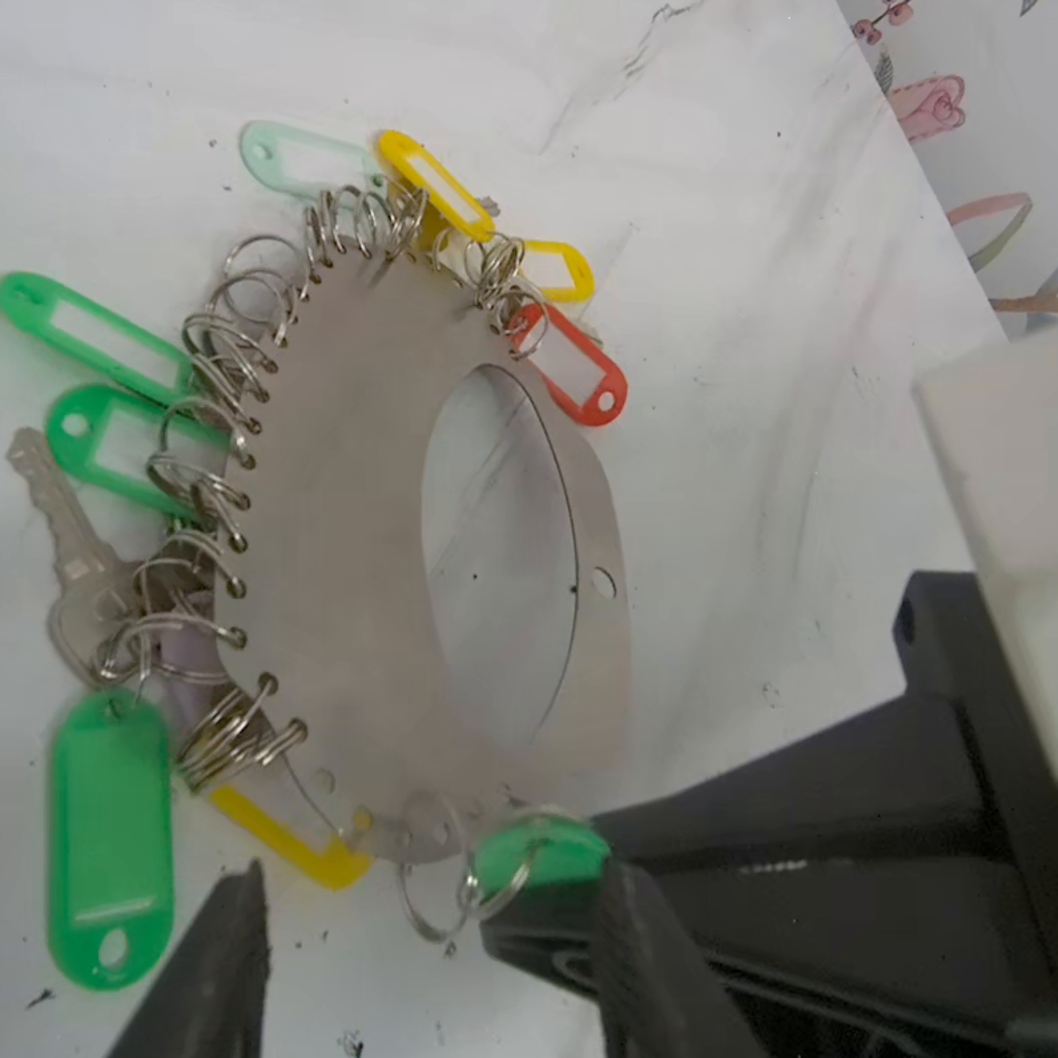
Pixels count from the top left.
the green tag @ (108, 757) aperture needed (centimetres) = 2.2
